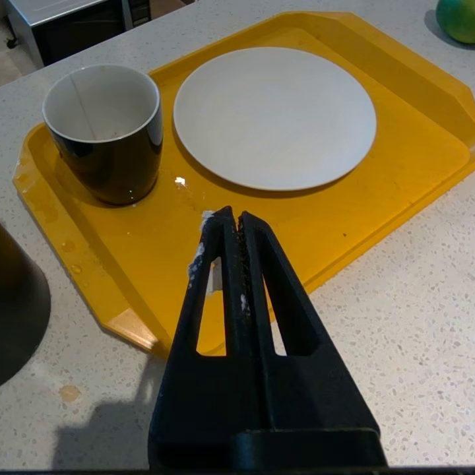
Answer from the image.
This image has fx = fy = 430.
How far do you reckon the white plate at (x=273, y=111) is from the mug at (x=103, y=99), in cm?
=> 17.7 cm
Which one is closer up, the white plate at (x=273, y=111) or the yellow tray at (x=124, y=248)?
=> the yellow tray
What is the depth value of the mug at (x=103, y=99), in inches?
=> 14.5 in
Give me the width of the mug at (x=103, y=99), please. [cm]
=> 8.2 cm
